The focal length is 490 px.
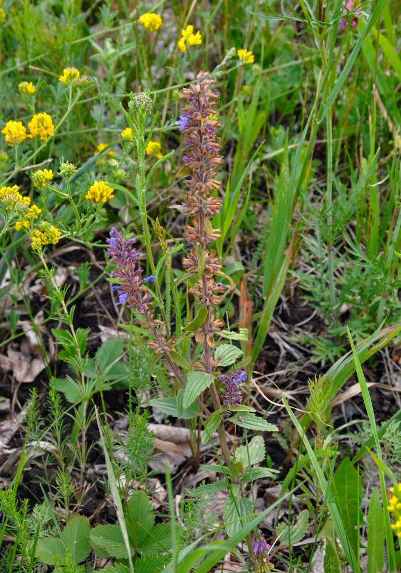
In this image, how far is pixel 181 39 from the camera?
8.43 ft

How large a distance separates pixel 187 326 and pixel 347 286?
1.07m

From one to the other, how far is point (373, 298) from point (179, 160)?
4.62 feet

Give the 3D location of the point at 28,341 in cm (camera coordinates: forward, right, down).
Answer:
(253, -90, 28)

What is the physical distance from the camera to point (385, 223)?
87.8 inches

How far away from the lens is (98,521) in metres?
1.94

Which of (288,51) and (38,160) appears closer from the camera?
(38,160)

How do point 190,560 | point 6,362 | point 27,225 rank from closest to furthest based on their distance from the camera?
point 190,560 → point 27,225 → point 6,362

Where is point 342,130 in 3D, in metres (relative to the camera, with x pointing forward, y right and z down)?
(2.77, 0.81, -0.89)

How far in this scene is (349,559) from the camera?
147cm

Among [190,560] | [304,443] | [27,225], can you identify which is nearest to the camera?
[190,560]

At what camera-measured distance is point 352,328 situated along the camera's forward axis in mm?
2213

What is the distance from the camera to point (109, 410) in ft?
7.39

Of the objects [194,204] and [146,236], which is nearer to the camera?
[194,204]

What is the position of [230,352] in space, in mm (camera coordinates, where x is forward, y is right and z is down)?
(1562, 98, 211)

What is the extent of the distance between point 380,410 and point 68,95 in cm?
251

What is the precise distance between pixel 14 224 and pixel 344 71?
69.0 inches

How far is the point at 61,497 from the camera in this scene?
1.79m

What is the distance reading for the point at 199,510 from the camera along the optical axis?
174 cm

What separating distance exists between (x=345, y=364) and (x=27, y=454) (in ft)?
4.41

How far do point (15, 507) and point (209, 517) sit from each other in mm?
688

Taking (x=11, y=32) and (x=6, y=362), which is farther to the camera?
(x=11, y=32)

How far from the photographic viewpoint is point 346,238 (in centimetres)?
207
